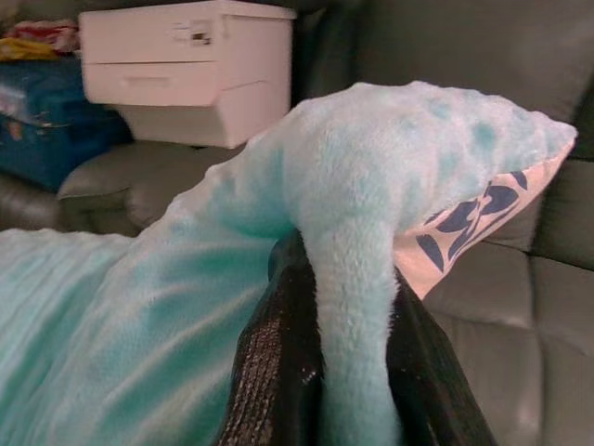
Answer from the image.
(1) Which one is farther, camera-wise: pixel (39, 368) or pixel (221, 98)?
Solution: Pixel (221, 98), I'd say.
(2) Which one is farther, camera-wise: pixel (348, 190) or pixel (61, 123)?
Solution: Pixel (61, 123), I'd say.
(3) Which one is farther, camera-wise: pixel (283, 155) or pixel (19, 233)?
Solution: Pixel (19, 233), I'd say.
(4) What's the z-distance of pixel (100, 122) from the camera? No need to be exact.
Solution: I'd say 923 mm.
